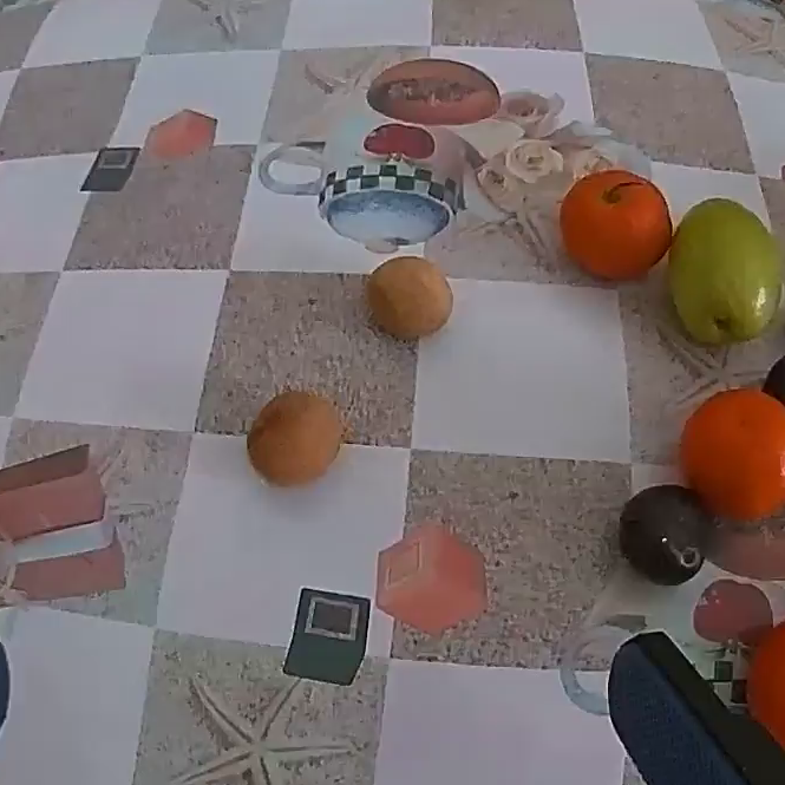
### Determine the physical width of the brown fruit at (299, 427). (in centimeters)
2.4 cm.

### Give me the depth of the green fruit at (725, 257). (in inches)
7.3 in.

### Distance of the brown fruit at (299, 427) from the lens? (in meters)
0.195 m.

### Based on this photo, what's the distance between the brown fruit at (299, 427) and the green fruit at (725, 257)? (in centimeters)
13.6 cm.

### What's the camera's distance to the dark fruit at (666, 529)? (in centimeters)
17.0 cm.

